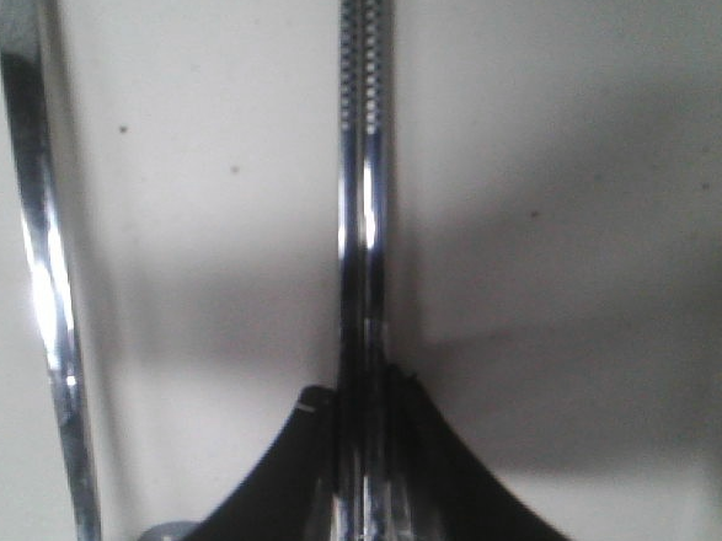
Prompt: Depth estimate for the spot at x=336, y=471, please.
A: 4.8 in B: 7.3 in
Response: A: 4.8 in

Prompt: Tell me the distance from the camera to the spot at x=588, y=469.
A: 4.9 in B: 3.5 in C: 2.5 in D: 1.7 in
Response: A: 4.9 in

Prompt: Taking 2.6 in as the threshold, is the spot at x=191, y=397 beyond it from the camera?
A: Yes B: No
Response: A: Yes

Prompt: Quick one: depth of the spot at x=483, y=337?
A: 2.4 in B: 4.6 in C: 1.2 in D: 9.1 in
Response: B: 4.6 in

Prompt: how far apart the spot at x=336, y=471 and the spot at x=191, y=397
A: 2.2 in B: 1.3 in C: 6.2 in D: 3.7 in
Response: B: 1.3 in

Prompt: how far away is the spot at x=511, y=267 from the camera in this shot
A: 4.4 in B: 2.2 in
Response: A: 4.4 in

Prompt: Need depth of the spot at x=324, y=128 from the camera.
A: 4.2 in B: 2.9 in
Response: A: 4.2 in

Prompt: Need depth of the spot at x=598, y=434 from the camera.
A: 4.8 in B: 13.9 in C: 8.2 in D: 2.8 in
Response: A: 4.8 in

